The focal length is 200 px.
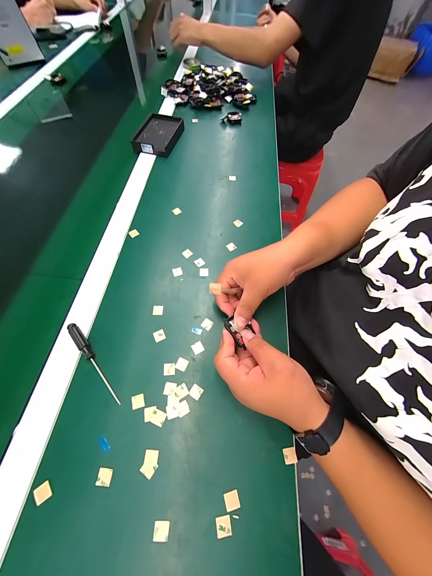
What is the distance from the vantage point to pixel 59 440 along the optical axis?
24.2 centimetres

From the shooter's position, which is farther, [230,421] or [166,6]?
[166,6]

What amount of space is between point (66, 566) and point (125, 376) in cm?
17.6

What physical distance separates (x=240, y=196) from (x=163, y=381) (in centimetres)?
39.7

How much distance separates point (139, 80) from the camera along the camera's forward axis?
1.292 metres

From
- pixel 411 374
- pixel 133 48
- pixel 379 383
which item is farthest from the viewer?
pixel 133 48

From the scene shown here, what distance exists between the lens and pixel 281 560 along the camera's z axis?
205 millimetres

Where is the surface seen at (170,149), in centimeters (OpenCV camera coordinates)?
(-11.2, -34.1, 49.8)

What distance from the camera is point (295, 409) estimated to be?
213 mm

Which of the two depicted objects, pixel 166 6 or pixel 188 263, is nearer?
pixel 188 263

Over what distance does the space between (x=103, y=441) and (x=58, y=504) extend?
0.065 m

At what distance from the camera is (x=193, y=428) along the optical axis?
25.4cm

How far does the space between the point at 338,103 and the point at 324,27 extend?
0.740ft

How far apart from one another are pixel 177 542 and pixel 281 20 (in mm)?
1107

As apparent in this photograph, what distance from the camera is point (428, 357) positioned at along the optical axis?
169 millimetres

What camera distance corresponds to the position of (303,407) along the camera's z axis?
210mm

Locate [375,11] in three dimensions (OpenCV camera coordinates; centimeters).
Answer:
(48.7, -84.0, 61.5)

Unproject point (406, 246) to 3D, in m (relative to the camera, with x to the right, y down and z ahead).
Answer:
(0.193, -0.042, 0.204)

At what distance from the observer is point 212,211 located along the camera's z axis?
0.417 metres

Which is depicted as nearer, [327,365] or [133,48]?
[327,365]

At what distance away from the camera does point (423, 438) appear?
0.163 meters

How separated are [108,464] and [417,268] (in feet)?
1.284

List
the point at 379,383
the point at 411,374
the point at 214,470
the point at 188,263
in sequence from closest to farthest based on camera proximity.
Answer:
the point at 411,374, the point at 379,383, the point at 214,470, the point at 188,263
